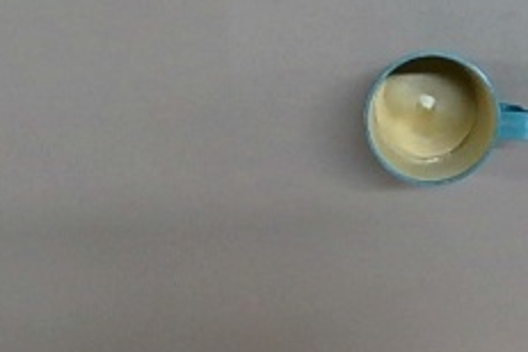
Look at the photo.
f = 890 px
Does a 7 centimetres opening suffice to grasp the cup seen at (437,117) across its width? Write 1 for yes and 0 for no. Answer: 0
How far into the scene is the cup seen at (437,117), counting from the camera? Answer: 24.8 inches
